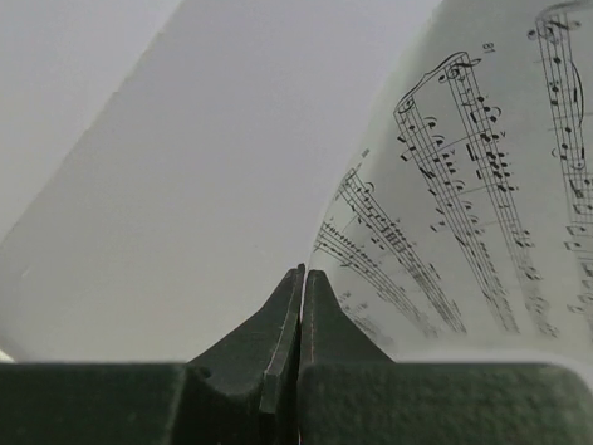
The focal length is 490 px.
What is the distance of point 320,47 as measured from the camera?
0.459 m

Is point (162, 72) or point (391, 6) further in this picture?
point (162, 72)

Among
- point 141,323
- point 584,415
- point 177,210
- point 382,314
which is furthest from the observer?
point 141,323

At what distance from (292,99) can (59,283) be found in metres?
0.341

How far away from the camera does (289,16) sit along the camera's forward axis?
453mm

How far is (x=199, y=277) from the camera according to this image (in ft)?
1.820

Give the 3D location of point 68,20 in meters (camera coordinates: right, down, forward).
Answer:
(-0.150, -0.133, 0.331)

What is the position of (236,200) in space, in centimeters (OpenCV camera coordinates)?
(-6.1, -2.3, 51.9)

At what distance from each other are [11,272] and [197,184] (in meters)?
0.251

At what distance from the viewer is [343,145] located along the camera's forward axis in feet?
1.600

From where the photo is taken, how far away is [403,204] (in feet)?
0.605

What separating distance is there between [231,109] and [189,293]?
8.36 inches

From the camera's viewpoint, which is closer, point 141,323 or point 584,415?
point 584,415

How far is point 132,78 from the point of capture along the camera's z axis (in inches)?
19.31

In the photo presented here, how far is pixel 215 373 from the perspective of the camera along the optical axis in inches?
2.89

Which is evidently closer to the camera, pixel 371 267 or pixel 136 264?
pixel 371 267

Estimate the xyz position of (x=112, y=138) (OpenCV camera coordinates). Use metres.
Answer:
(-0.187, -0.085, 0.514)

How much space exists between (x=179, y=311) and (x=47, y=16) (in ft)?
1.145

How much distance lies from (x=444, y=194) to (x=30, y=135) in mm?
365

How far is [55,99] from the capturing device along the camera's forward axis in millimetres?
404

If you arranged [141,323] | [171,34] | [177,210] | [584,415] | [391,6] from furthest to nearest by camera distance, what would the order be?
[141,323] > [177,210] > [171,34] > [391,6] > [584,415]

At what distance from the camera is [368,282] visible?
200mm
